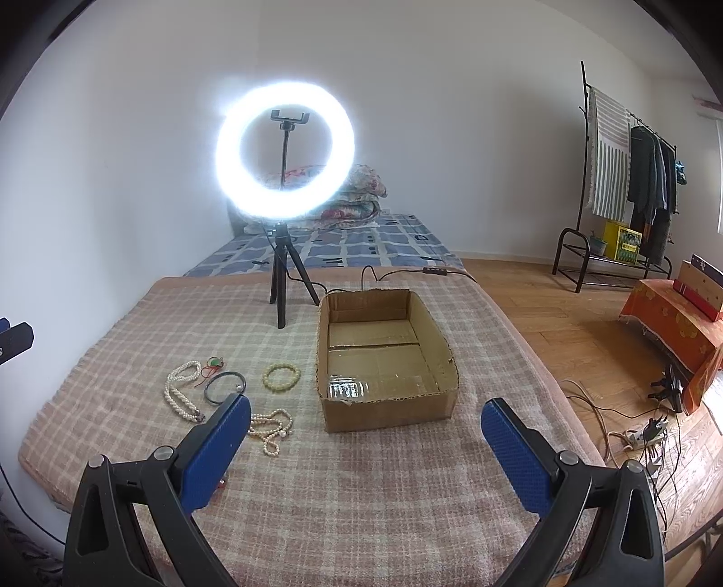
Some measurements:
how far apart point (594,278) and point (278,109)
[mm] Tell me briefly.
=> ~2377 millimetres
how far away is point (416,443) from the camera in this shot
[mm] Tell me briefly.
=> Estimated at 305 millimetres.
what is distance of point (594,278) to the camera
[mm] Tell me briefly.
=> The depth is 1651 millimetres.
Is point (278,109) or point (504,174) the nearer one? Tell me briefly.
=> Closer: point (278,109)
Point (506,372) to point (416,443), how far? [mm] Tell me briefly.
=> I get 201 millimetres.
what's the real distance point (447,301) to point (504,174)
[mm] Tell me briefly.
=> The distance is about 1580 millimetres.
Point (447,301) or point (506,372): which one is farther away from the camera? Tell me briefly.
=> Point (447,301) lies farther out.
